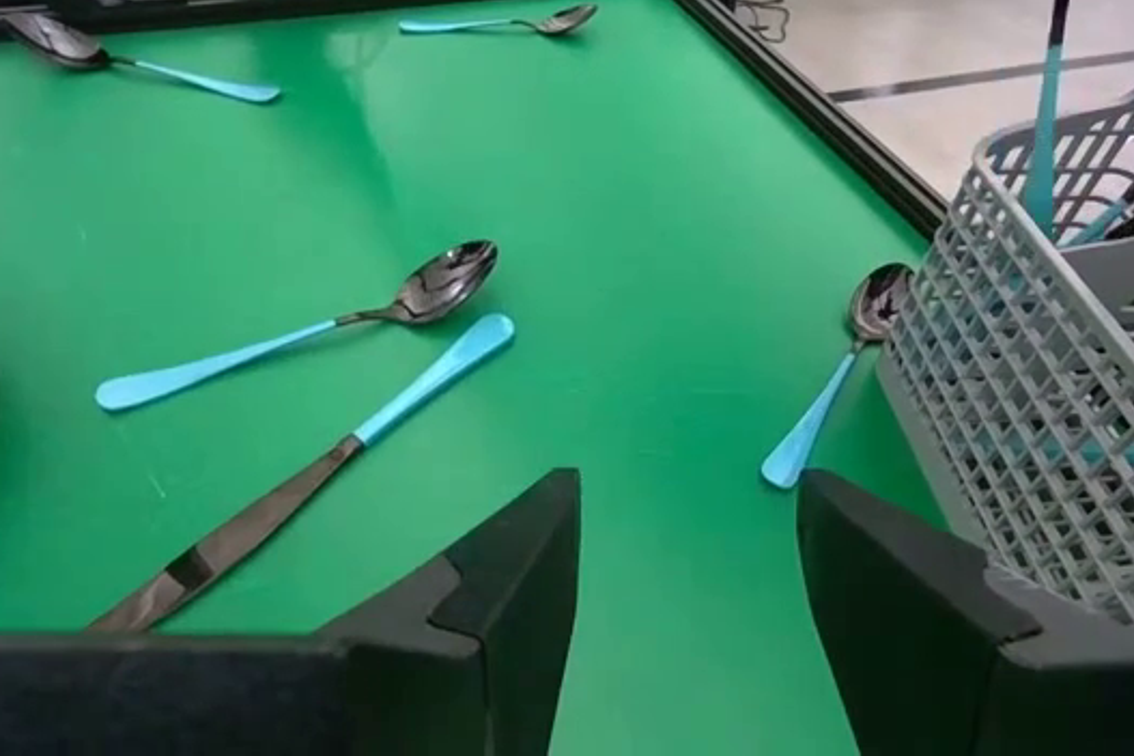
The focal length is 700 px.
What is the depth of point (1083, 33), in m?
2.921
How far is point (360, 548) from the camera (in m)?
0.292
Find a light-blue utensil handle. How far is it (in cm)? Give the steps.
Location: (489, 332)
Opposite edges: (355, 435), (508, 320)
Size in the image = sqrt((508 - 355)^2 + (435 - 320)^2) = 191 px
Real size: about 9.9 cm
Distance from the camera = focal length * real size / size in the image = 700 * 9.9 / 191 = 36.3 cm
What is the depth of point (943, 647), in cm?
6.6
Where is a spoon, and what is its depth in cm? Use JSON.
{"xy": [437, 289], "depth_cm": 36.9}
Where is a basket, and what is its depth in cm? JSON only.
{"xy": [1092, 365], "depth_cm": 23.0}
